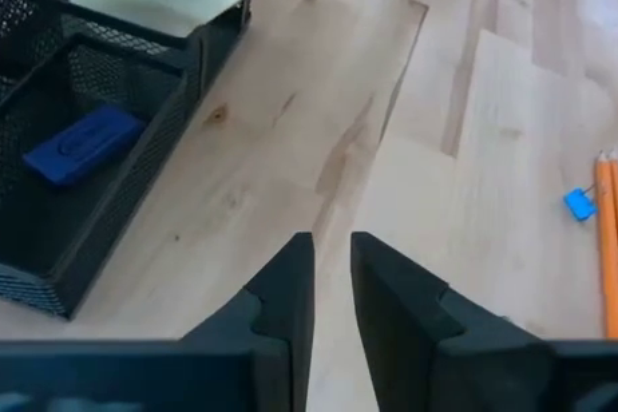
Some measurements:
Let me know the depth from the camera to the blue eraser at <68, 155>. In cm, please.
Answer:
18.4 cm
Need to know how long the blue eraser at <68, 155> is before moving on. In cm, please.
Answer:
4.6 cm
